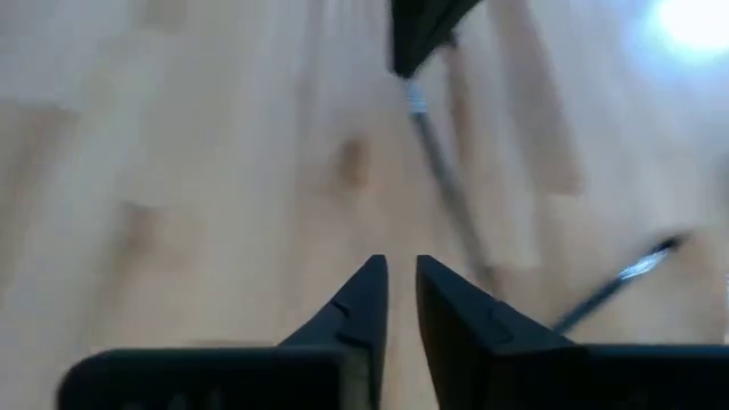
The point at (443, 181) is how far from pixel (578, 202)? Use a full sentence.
The distance separating pixel (578, 202) and the point at (443, 181) is roughly 8.7 centimetres.
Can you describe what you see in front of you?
I'm looking at a light wooden surface with a bright glare in the upper right corner. Two thin, dark, stick-like objects are in view, one running down from a black shape at the top and the other at the lower right. The dark jaws of my gripper are at the bottom of the view.
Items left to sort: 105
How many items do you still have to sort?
105 items
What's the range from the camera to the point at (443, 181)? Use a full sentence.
The estimated depth of the point at (443, 181) from the camera is 22.1 centimetres.
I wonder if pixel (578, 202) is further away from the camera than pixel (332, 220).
yes
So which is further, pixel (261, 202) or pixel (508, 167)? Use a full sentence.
Between pixel (508, 167) and pixel (261, 202), the one that lies farther from the camera is pixel (508, 167).
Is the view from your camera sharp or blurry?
Quite blurry
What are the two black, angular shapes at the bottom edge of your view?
My gripper's jaws
